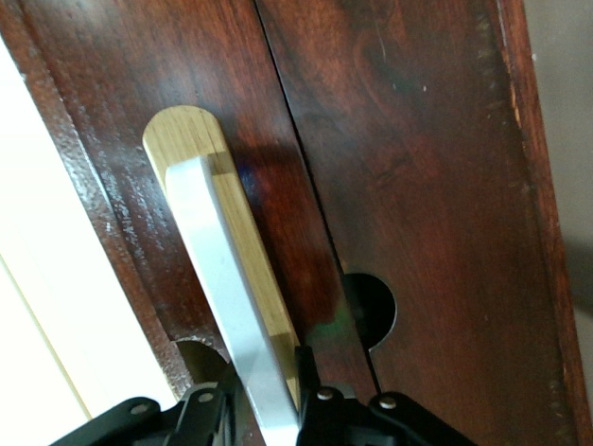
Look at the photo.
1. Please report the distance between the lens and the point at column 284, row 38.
About 14.9 cm.
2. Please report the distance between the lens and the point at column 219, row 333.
About 17.2 cm.
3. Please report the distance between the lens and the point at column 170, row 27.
About 14.5 cm.
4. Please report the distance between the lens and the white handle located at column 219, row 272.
About 11.9 cm.
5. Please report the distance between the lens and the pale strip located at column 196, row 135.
About 13.9 cm.
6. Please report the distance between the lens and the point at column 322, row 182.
About 16.2 cm.
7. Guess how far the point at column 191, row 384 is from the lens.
About 17.7 cm.
